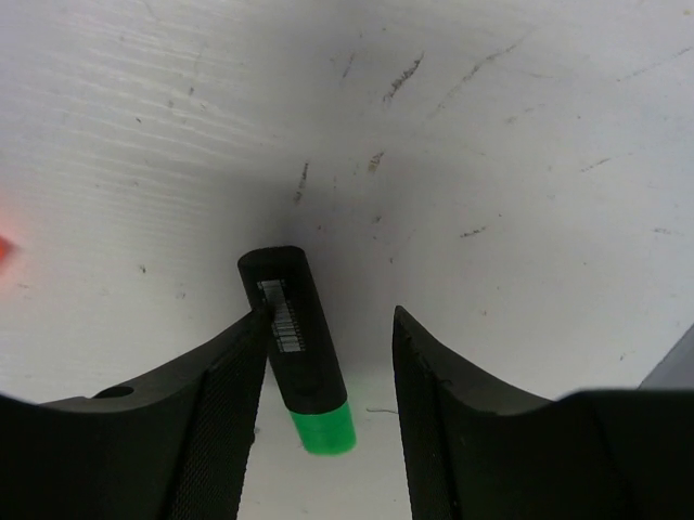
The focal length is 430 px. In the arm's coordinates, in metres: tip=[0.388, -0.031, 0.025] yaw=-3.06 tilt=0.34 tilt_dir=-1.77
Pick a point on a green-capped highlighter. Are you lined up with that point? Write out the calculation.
Green-capped highlighter: at (295, 343)
Spot straight below the gripper: (326, 287)
Error right in the image ≈ -0.013 m
Error up in the image ≈ -0.015 m
Image right, in the arm's axes = (cos(yaw), sin(yaw)) = (cos(-3.06), sin(-3.06)) = (-0.997, -0.082)
Image up, in the arm's axes = (-sin(yaw), cos(yaw)) = (0.082, -0.997)
Move = error right × image right + error up × image up = -0.013 × (-0.997, -0.082) + (-0.015) × (0.082, -0.997) = (0.012, 0.016) m
Goal = tip + move = (0.388, -0.031) + (0.012, 0.016) = (0.400, -0.015) m
Distance to move = √(0.012² + 0.016²) = 0.02000 m
Lined up (within 0.02 m)? 0.02000 ≥ 0.02, so no
